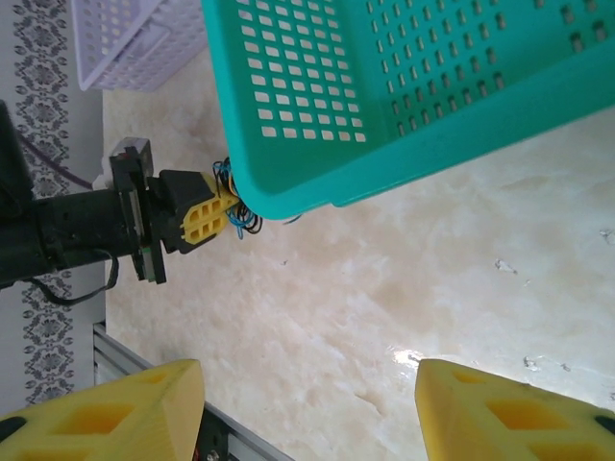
Can you tell if the lavender basket at <135, 38> is more than 16 centimetres away from the camera? Return a boolean.
True
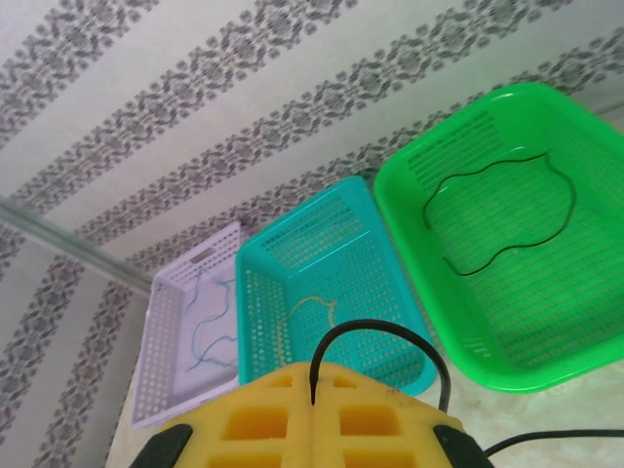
Can you tell if the surface at <25, 210> is more than 50 centimetres away from the camera? Return a boolean.
True
